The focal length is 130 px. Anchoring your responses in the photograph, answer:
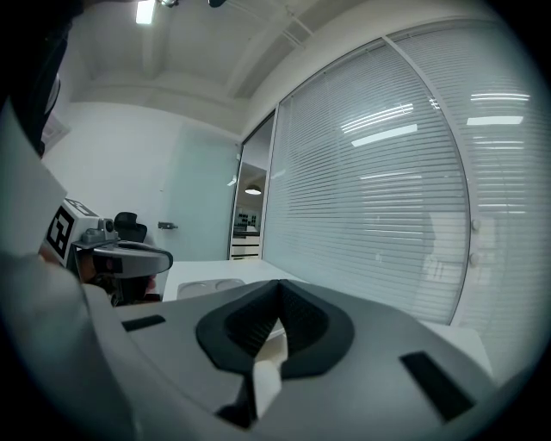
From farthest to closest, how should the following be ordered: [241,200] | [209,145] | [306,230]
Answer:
[241,200] → [209,145] → [306,230]

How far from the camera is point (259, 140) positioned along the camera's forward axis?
168.5cm

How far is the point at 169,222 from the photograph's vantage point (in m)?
1.277

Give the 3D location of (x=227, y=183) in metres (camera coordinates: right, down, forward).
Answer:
(-0.689, -0.463, 1.705)

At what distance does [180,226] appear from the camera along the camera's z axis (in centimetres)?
136.2

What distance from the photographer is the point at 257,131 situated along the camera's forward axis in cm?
148.3

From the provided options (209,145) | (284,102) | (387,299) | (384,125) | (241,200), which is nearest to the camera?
(387,299)

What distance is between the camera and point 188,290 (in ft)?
0.893

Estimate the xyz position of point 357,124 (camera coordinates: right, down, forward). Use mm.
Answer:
(387, -448, 489)

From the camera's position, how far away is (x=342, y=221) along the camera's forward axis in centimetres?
53.9

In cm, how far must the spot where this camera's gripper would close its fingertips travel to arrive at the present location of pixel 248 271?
66.3

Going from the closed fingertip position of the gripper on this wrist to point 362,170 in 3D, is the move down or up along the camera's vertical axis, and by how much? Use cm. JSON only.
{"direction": "up", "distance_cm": 24.9}

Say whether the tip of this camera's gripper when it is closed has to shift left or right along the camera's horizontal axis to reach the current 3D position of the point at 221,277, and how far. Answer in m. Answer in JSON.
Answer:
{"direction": "left", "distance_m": 0.259}

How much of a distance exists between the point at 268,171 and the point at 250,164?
1.275 m

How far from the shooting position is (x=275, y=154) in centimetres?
100.8

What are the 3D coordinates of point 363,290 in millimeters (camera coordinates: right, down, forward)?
(342, 291, 419)

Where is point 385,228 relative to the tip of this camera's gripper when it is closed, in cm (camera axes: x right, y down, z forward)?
(40.1, -1.1, 28.8)

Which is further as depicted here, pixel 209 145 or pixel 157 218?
pixel 209 145

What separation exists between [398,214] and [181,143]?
82.65 inches

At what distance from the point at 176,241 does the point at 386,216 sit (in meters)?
1.904

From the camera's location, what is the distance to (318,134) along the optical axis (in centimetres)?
68.1

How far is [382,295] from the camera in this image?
358 mm

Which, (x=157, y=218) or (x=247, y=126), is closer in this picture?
(x=157, y=218)

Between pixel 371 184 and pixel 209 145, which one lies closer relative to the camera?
pixel 371 184

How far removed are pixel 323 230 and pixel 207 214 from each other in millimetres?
1478

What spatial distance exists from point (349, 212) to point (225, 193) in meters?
1.590

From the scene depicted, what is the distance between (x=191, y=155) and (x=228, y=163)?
50.6cm
